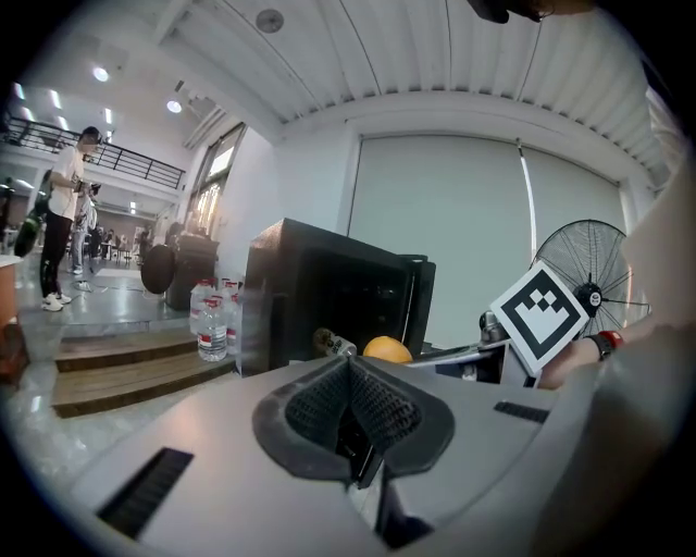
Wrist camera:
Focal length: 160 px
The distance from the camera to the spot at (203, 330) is 3.7 feet.
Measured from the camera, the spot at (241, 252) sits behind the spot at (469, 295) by 2.9 feet.
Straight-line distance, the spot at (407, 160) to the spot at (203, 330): 8.7 feet.
